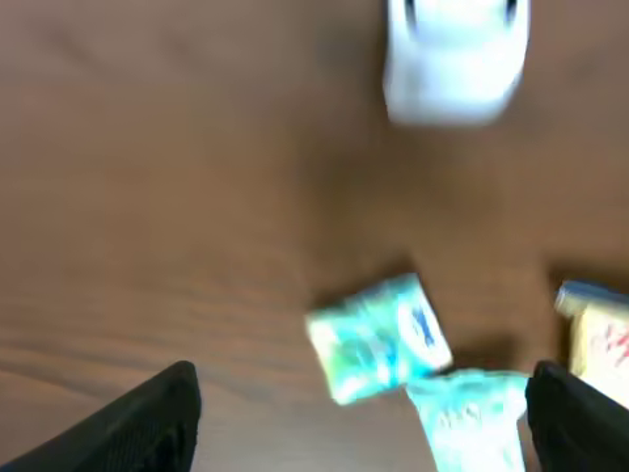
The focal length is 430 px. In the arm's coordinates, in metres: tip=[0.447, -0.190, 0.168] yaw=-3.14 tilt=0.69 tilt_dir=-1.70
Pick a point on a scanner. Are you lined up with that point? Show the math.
Scanner: pixel (454, 59)
Spot straight below the gripper: (328, 354)
Offset right in the image ≈ 0.070 m
Offset up in the image ≈ 0.174 m
Image right, in the arm's axes = (cos(yaw), sin(yaw)) = (cos(-3.14), sin(-3.14)) = (-1.000, -0.002)
Image up, in the arm's axes = (-sin(yaw), cos(yaw)) = (0.002, -1.000)
Move = offset right * image right + offset up * image up = 0.070 * (-1.000, -0.002) + 0.174 * (0.002, -1.000) = (-0.070, -0.174) m
New position = tip + move = (0.447, -0.190) + (-0.070, -0.174) = (0.377, -0.364) m
Length of the move = sqrt((-0.070)^2 + (-0.174)^2) = 0.188 m
Lined up (within 0.02 m)? 0.188 >= 0.02, so no
